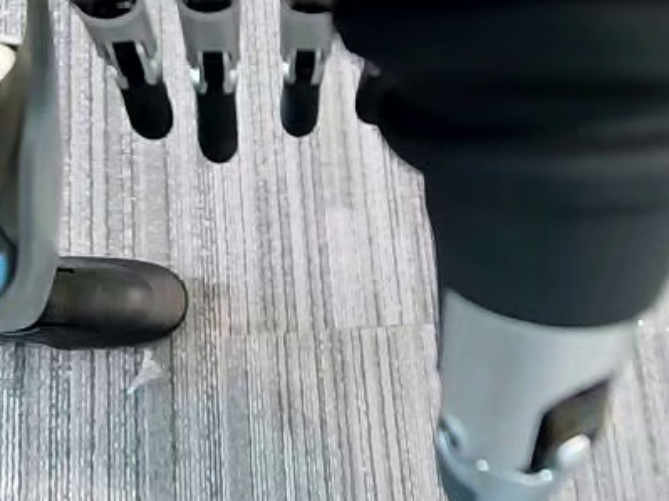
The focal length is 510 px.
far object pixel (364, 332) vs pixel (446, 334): Pixel (364, 332).
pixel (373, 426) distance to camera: 43.4 centimeters.
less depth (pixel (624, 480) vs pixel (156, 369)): Pixel (156, 369).
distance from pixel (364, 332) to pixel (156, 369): 17.8 centimeters.
